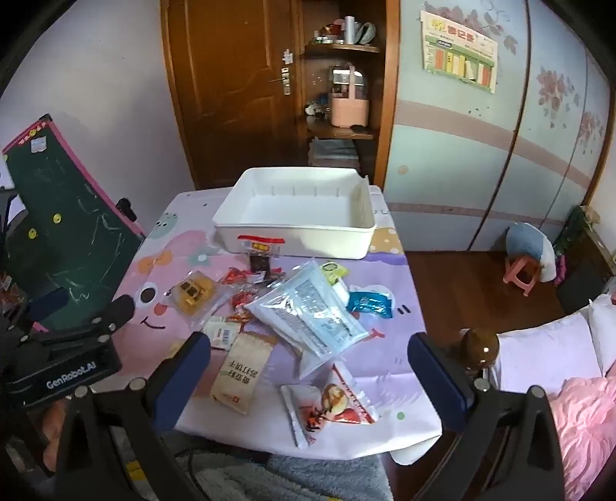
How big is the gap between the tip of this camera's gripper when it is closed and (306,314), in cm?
20.7

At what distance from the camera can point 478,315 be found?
1084 mm

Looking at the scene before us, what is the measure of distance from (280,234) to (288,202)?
0.22 metres

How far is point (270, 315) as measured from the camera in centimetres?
31.9

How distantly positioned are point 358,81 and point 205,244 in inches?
37.55

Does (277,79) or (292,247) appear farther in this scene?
(277,79)

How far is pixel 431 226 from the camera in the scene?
123.5 cm

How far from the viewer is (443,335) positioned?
1024 mm

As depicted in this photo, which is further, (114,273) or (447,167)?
(447,167)

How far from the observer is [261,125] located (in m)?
1.36

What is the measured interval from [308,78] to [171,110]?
94.4 centimetres

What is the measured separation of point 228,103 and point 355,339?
1598 mm

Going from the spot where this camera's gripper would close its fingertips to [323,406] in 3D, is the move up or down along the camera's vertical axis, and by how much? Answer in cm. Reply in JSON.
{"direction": "down", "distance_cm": 12.8}

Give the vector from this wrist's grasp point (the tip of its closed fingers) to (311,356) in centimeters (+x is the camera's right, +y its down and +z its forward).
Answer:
(0.2, 8.7, 17.4)

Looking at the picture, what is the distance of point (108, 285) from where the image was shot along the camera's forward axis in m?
0.55

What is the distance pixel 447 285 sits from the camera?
122.8 cm

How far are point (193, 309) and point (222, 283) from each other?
7.9 centimetres

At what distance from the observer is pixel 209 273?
0.46m

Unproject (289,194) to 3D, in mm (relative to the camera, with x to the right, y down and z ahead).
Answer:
(-54, -196, 624)

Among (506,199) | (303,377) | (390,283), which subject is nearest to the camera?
(303,377)

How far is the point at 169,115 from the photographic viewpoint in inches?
45.31

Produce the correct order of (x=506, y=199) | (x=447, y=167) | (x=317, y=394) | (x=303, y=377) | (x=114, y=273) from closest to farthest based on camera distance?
(x=317, y=394) < (x=303, y=377) < (x=114, y=273) < (x=447, y=167) < (x=506, y=199)

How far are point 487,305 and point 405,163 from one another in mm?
983

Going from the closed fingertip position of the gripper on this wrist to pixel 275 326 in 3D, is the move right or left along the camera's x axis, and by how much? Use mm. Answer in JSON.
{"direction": "left", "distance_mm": 48}

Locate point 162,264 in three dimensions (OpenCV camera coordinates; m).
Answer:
(-0.345, -0.003, 0.477)

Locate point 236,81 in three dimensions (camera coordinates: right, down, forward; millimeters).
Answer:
(-462, -1171, 1113)

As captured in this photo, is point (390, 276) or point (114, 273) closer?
point (390, 276)
